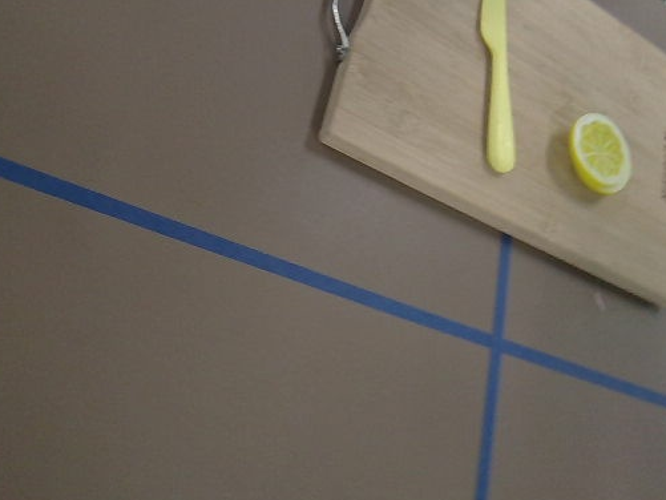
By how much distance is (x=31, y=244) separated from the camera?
31.0 centimetres

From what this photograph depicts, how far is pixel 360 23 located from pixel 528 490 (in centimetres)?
33.3

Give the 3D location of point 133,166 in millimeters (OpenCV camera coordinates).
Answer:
(-111, -46, 341)

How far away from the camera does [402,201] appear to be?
419mm

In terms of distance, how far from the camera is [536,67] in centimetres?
48.3

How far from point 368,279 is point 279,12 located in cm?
18.5

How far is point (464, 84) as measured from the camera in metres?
0.445

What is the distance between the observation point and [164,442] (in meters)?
0.321

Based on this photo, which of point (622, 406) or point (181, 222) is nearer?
point (181, 222)

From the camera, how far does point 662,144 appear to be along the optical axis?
21.24 inches

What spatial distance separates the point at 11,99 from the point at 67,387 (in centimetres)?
15.2

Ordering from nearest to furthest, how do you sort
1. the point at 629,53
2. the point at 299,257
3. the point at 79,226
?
the point at 79,226
the point at 299,257
the point at 629,53

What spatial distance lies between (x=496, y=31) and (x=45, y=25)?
1.024ft

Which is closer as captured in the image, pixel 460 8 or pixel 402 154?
pixel 402 154

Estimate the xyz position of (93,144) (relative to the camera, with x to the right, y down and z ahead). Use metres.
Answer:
(-0.130, -0.058, 0.333)

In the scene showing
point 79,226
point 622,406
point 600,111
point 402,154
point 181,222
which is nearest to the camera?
point 79,226

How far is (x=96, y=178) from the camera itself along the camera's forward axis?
33.0 cm

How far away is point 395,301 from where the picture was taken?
1.315 ft

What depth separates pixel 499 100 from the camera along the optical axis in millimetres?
448

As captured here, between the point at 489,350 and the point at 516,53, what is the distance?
228 millimetres

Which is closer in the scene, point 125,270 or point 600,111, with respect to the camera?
point 125,270

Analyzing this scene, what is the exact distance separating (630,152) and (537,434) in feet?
0.815

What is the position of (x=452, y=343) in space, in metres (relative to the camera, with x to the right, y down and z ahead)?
(0.080, 0.062, 0.415)
